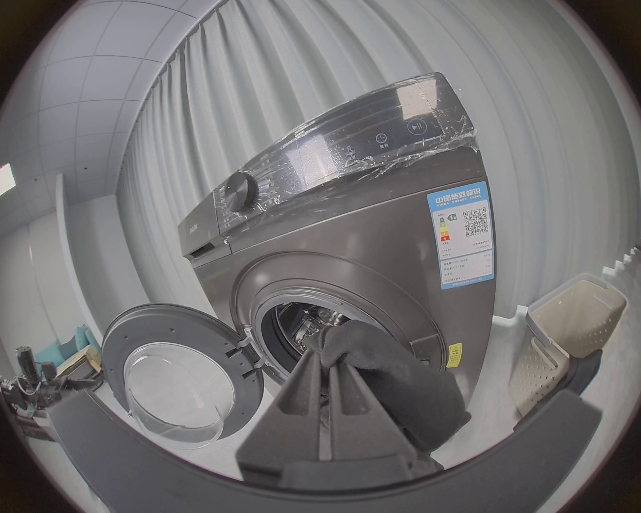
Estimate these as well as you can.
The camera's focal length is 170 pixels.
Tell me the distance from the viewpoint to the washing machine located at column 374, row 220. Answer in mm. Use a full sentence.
The washing machine located at column 374, row 220 is at a depth of 182 mm.
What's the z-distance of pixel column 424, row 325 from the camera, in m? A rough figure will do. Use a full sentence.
The depth of pixel column 424, row 325 is 0.20 m.
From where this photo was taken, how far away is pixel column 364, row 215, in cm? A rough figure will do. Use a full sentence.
Pixel column 364, row 215 is at a depth of 18 cm.
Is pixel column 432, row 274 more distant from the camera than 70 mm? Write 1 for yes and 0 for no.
1
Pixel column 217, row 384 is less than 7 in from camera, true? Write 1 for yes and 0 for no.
0
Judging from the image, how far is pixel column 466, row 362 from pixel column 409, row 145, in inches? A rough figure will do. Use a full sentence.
The distance from pixel column 466, row 362 to pixel column 409, row 145 is 12 in.
